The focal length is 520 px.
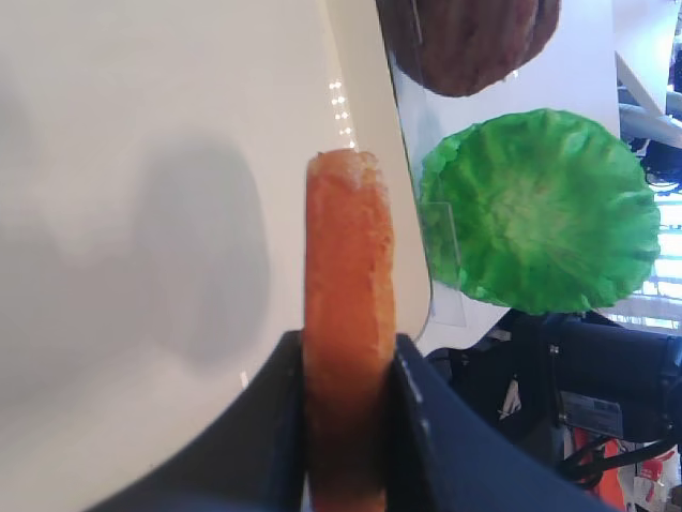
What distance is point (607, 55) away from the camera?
1.816 ft

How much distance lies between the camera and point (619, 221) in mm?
268

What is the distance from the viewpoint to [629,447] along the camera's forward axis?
1.506ft

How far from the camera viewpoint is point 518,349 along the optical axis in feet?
1.55

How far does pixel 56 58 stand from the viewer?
0.559 ft

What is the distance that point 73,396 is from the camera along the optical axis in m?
0.18

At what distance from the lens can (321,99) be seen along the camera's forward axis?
254mm

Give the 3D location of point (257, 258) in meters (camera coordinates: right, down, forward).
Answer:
(-0.037, 0.001, 0.235)

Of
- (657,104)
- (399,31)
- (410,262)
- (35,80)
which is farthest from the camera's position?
(657,104)

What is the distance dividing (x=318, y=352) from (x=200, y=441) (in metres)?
0.03

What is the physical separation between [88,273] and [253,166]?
8.1cm

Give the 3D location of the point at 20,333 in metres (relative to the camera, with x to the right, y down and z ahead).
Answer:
(-0.102, 0.025, 0.170)

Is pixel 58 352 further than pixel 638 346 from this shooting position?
No

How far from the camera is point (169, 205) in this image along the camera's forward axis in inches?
7.96

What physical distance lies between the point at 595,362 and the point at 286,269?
328 millimetres

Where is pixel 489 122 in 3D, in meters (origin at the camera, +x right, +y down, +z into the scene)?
(0.081, -0.072, 0.283)

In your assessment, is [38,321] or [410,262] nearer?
[38,321]

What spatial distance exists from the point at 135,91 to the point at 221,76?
3.8 centimetres

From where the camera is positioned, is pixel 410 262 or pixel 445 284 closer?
pixel 410 262

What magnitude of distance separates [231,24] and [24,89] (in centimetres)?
8.6

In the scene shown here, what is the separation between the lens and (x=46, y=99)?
16.9 cm

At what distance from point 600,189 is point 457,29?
4.24 inches

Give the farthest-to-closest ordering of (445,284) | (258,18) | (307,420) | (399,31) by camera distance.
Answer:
1. (445,284)
2. (399,31)
3. (258,18)
4. (307,420)
